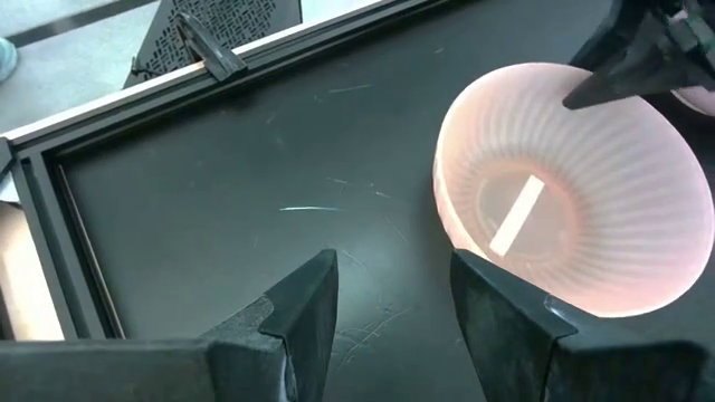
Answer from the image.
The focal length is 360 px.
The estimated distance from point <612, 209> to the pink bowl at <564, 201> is 4 centimetres.
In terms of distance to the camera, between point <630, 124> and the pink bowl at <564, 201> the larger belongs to the pink bowl at <564, 201>.
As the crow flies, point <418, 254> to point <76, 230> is 24 centimetres.
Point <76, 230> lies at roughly 25 centimetres from the camera.
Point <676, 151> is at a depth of 23 centimetres.
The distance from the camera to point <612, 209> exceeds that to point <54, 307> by 4 centimetres.
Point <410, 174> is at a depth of 29 centimetres.
